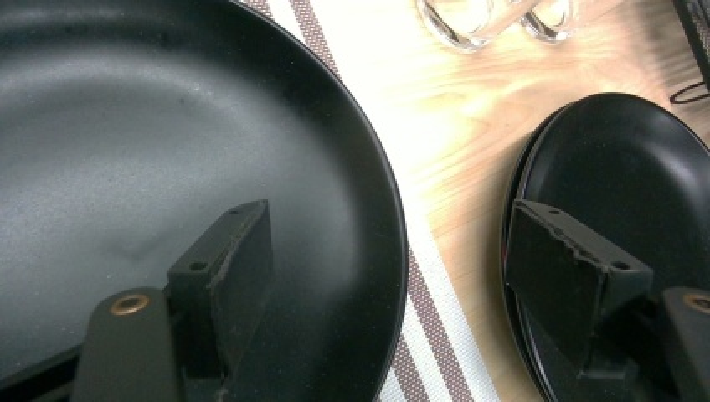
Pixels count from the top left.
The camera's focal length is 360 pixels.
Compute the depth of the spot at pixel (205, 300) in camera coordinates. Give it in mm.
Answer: 66
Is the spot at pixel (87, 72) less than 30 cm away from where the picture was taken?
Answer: yes
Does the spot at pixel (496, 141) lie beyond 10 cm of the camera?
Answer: yes
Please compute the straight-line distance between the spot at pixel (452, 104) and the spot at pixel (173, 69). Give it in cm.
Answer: 14.8
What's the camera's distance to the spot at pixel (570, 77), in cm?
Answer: 25.8
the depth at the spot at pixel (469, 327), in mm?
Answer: 193
